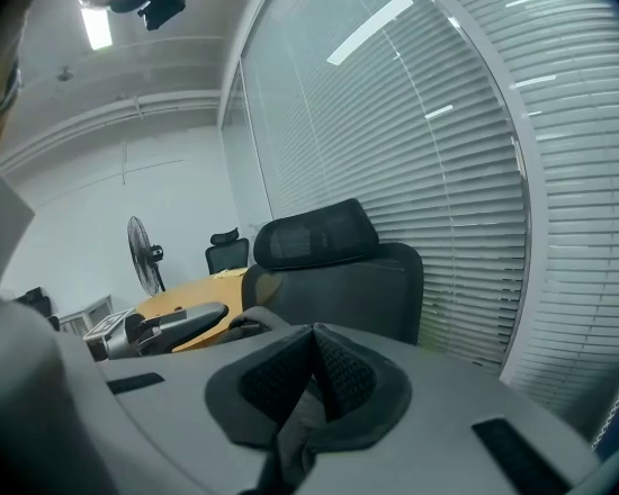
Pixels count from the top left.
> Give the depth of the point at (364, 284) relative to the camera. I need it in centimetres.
Somewhere near 38.4 centimetres.
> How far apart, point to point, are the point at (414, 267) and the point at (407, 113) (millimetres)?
The distance is about 352 millimetres.
